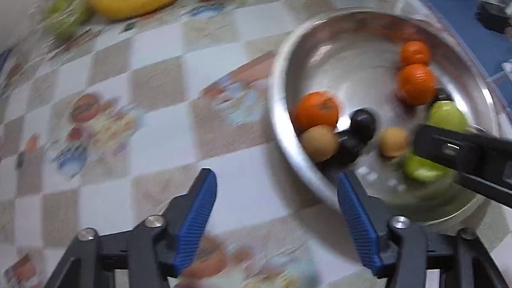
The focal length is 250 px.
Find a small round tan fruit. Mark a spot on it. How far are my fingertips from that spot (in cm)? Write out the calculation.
Where the fingertips would meet: pixel (274, 172), depth ≈ 13.1 cm
Small round tan fruit: pixel (320, 143), depth ≈ 17.0 cm
Ahead = object depth − fingertip depth = 17.0 − 13.1 = 3.9 cm
Right of the fingertips ≈ 3.3 cm
Down from the fingertips ≈ -1.0 cm
Straight-line distance = √(ahead² + right² + down²) = √(3.9² + 3.3² + (-1.0)²) = 5.2 cm
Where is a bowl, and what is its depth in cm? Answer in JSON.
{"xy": [345, 54], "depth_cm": 25.3}
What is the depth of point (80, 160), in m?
0.19
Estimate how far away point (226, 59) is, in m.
0.25
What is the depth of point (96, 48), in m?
0.27
